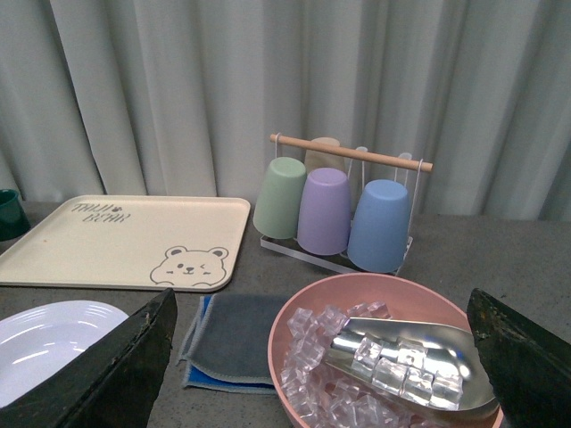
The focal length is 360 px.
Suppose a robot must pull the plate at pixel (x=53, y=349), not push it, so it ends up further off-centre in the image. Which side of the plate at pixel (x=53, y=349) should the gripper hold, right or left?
left
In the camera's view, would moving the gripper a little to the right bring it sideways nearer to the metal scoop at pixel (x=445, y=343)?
yes
